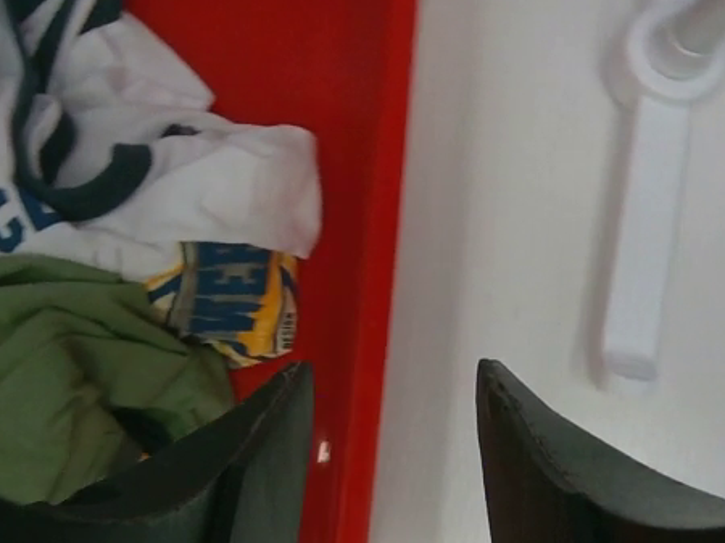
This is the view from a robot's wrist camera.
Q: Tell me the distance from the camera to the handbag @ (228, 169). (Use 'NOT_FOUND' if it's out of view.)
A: NOT_FOUND
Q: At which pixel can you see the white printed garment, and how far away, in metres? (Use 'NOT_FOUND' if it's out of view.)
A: (107, 150), 0.311m
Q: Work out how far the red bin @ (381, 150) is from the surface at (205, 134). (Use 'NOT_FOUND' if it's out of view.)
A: 0.092m
